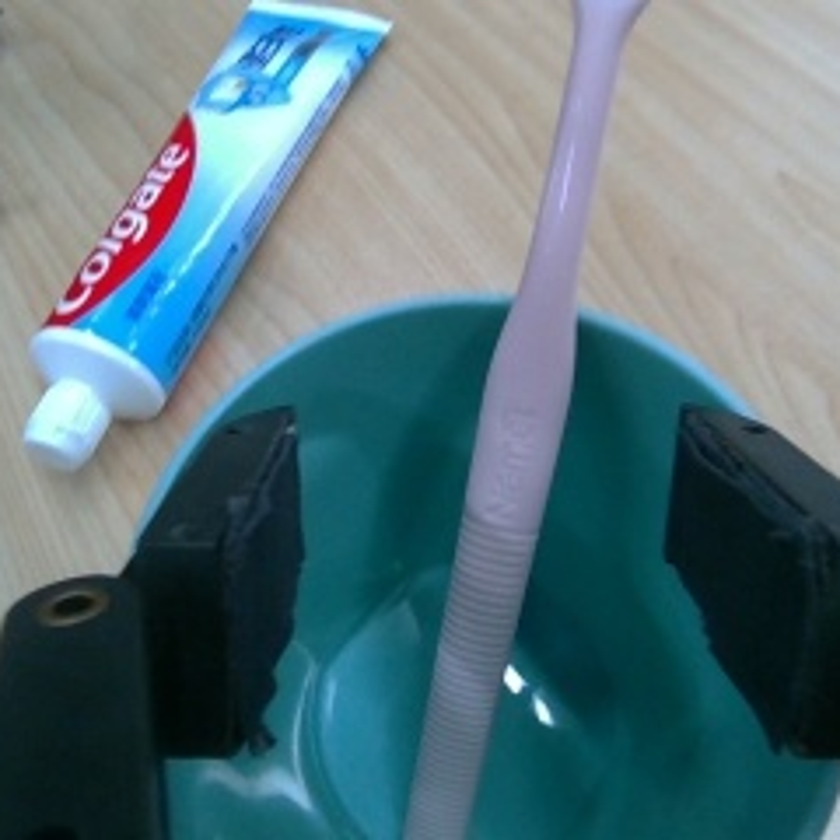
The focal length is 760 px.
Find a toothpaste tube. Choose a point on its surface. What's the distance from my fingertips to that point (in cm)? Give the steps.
Where the fingertips would meet: at (482, 463), depth: about 11.2 cm
Toothpaste tube: at (187, 201), depth: about 22.4 cm
Ahead = object depth - fingertip depth = 22.4 - 11.2 = 11.2 cm
Right of the fingertips: about -7.8 cm
Down from the fingertips: about -7.1 cm
Straight-line distance = sqrt(ahead^2 + right^2 + down^2) = sqrt(11.2^2 + (-7.8)^2 + (-7.1)^2) = 15.4 cm
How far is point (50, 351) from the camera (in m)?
0.197
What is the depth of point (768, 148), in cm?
26.4
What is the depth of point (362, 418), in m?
0.129
